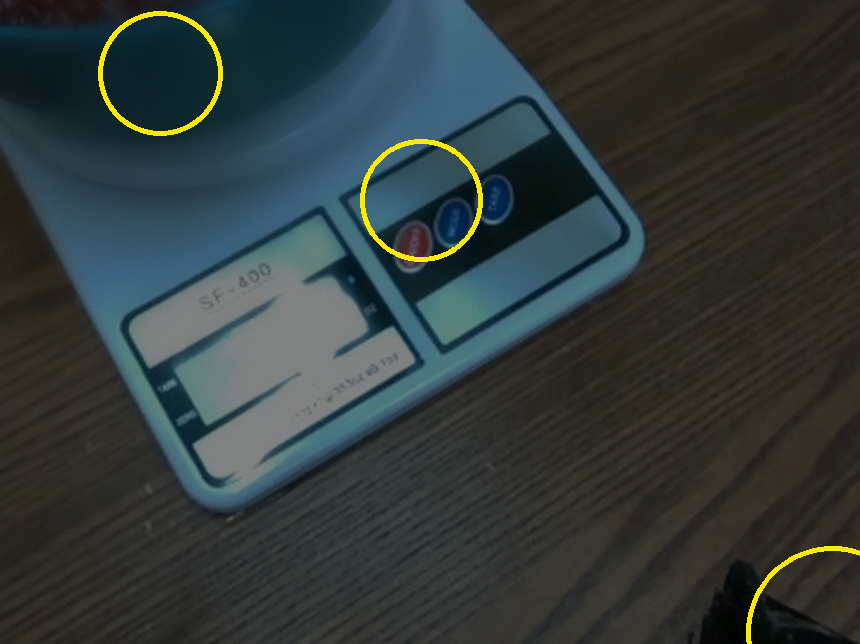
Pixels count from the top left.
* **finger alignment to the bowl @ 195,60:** left by 0.031 m, up by 0.054 m
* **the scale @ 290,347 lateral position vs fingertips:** left by 0.014 m
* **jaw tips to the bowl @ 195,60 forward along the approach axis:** 0.108 m
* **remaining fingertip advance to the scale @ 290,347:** 0.126 m
